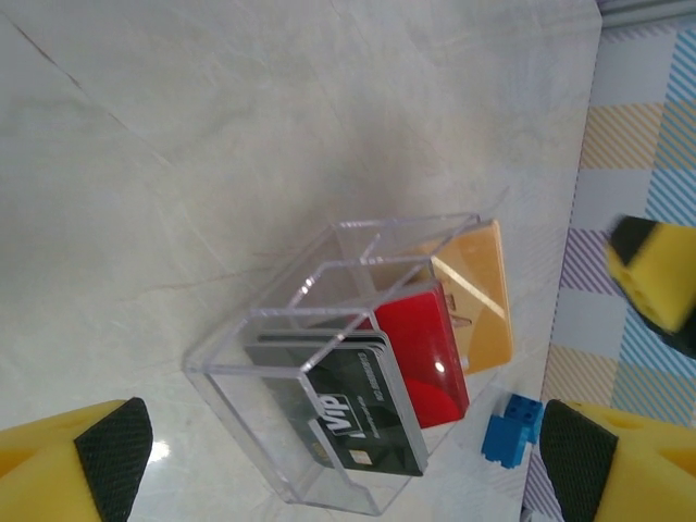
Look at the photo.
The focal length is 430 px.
> Locate a black card with one point.
[364, 419]
> Between the orange-tan card at [477, 294] and point [571, 432], what's the distance? Round it. Tell me briefly.
Close to 12 cm.
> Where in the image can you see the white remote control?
I can't tell, because I don't see any white remote control.
> please estimate depth for point [351, 436]
Round it. Tell me briefly.
Maybe 19 cm.
